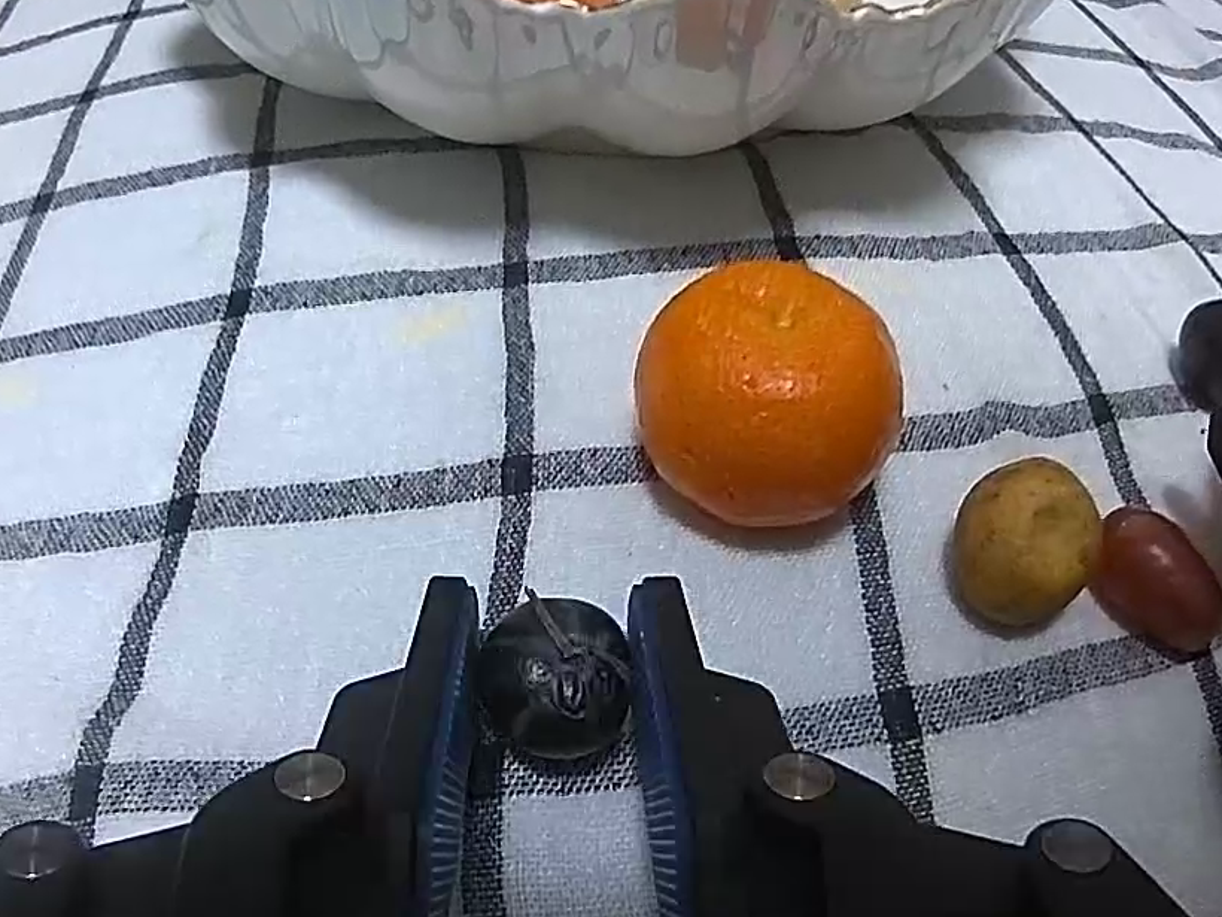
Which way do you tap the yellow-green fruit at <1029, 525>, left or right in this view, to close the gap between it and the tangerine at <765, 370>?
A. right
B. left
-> B
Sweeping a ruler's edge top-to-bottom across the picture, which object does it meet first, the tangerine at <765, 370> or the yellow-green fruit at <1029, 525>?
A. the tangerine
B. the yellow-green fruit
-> A
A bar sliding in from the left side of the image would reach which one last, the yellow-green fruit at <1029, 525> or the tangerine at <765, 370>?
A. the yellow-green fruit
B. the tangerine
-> A
